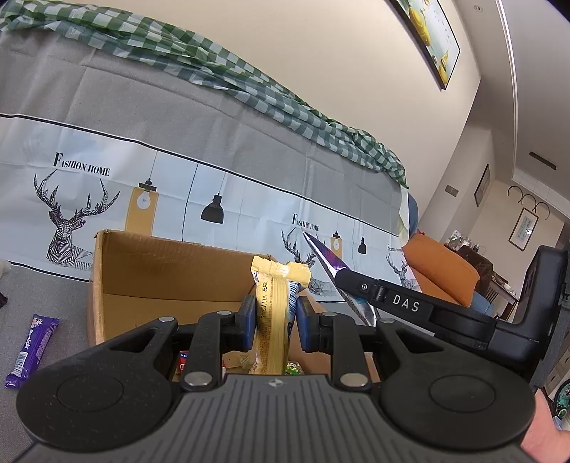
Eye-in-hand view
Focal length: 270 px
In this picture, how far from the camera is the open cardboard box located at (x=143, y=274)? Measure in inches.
13.2in
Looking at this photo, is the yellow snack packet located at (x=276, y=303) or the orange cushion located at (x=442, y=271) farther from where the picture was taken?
The orange cushion
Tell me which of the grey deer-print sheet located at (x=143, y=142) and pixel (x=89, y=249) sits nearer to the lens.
Pixel (x=89, y=249)
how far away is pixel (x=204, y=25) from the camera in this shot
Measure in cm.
55.0cm
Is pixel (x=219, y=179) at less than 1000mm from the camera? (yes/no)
Yes
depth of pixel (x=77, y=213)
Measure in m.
0.402m
